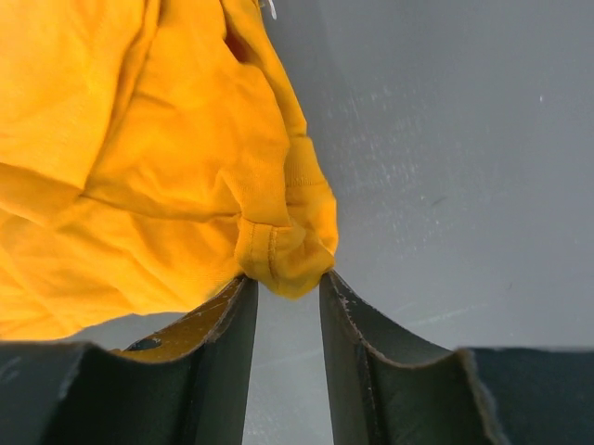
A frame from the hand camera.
Question: What is the distance between the camera and pixel (323, 107)?
Answer: 0.164 m.

Question: What is the distance between the camera and pixel (216, 375)?
Answer: 0.068 m.

Question: What is the distance between the camera and pixel (445, 154)?
Answer: 0.171 m.

Question: What is the distance between the camera and pixel (55, 108)?
Answer: 0.144 m.

